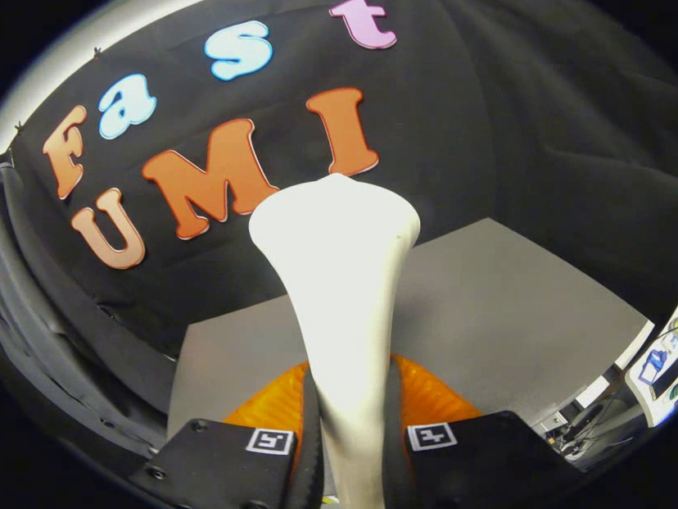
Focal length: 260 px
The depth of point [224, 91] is 25 inches.
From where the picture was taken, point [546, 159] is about 27 inches away.
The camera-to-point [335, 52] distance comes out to 25 inches.
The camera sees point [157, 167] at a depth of 27 inches.
